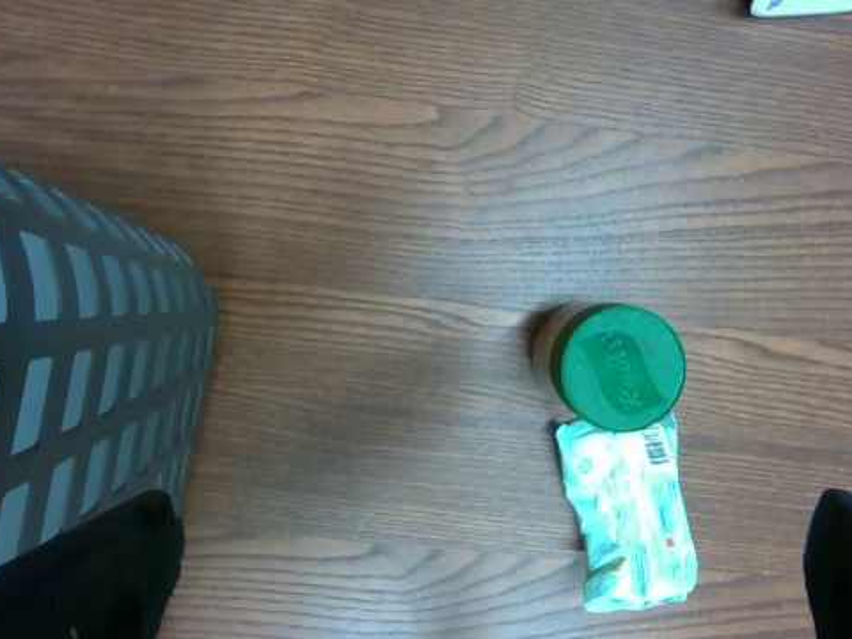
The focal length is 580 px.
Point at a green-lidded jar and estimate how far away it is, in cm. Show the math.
Location: (607, 352)
Opposite edges: (609, 304), (609, 428)
Apparent size = 428 - 304 = 124 px
True size ≈ 6.3 cm
Distance = focal length × true size / apparent size = 580 × 6.3 / 124 = 29.5 cm
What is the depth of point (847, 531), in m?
0.081
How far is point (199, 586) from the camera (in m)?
0.371
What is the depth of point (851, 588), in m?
0.080
